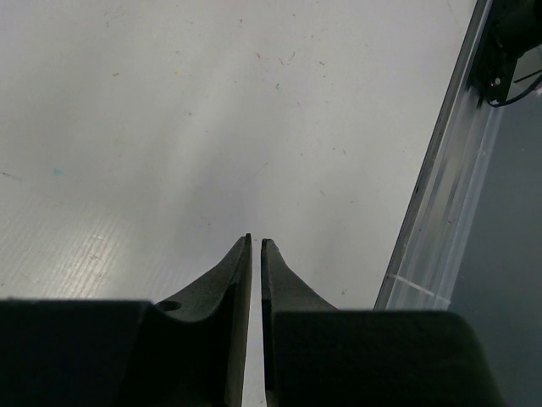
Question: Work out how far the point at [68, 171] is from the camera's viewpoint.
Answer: Its depth is about 28.7cm.

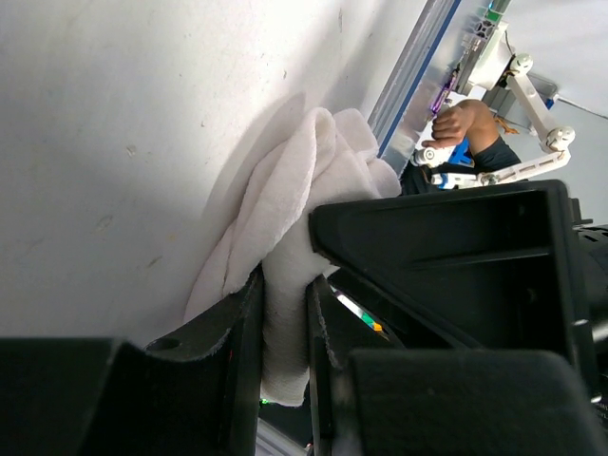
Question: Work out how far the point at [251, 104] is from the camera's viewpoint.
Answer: Its depth is about 9.4cm.

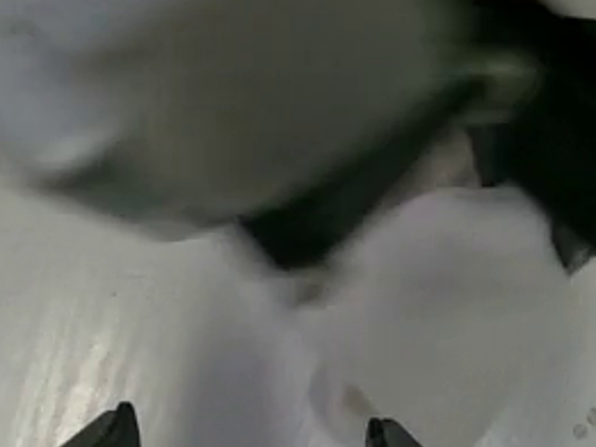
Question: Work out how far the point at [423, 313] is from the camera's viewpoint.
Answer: Its depth is about 23.1cm.

